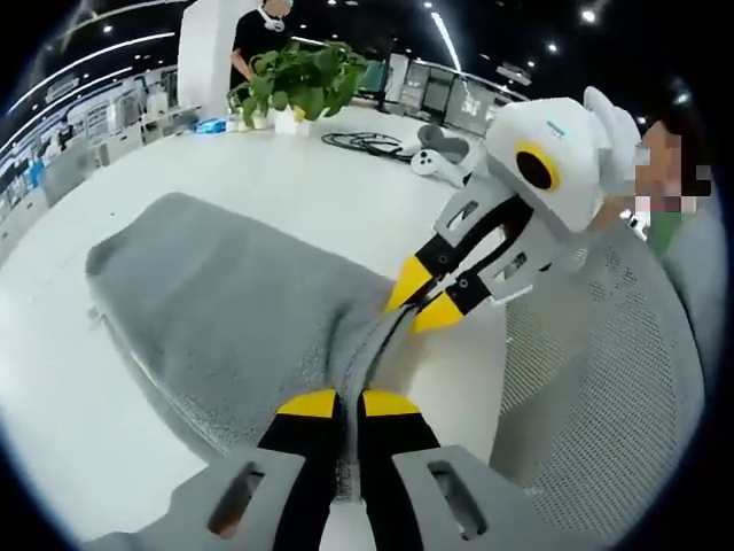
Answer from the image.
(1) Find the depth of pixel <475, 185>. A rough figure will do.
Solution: The camera is 14 centimetres from pixel <475, 185>.
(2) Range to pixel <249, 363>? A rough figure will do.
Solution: Roughly 14 centimetres.
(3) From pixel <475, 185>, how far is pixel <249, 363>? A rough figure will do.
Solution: I get 19 centimetres.
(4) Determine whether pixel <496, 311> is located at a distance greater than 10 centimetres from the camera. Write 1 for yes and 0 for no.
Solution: 1
